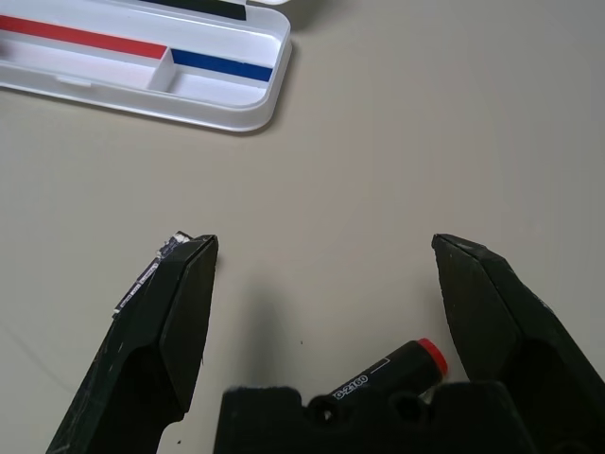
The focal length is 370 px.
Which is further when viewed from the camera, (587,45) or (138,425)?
(587,45)

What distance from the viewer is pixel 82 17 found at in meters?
0.221

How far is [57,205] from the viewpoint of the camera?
0.168 metres

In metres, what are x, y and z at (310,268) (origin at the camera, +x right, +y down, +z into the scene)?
(0.006, 0.019, 0.167)

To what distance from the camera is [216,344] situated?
148 millimetres

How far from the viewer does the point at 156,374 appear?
0.076 m

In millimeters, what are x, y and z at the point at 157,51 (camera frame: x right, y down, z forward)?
(-80, -100, 211)

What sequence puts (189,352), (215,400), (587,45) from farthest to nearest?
(587,45) > (215,400) > (189,352)

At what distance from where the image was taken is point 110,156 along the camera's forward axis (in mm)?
185

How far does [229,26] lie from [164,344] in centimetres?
21.5

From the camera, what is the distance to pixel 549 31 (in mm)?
266

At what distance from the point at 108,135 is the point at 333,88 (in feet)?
0.418

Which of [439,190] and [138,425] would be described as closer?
[138,425]

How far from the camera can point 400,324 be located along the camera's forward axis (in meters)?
0.158

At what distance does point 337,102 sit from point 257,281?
11.7 cm

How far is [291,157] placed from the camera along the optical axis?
0.638 ft

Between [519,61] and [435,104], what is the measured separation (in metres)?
0.081

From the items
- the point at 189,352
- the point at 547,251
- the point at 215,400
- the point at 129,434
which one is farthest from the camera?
the point at 547,251

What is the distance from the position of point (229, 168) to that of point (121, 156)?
5.4cm

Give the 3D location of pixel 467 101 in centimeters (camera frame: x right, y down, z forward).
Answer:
(10.3, -7.6, 22.5)

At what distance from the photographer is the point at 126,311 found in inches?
3.16

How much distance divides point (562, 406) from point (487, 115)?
0.635 feet

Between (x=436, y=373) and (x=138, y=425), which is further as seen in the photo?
(x=436, y=373)
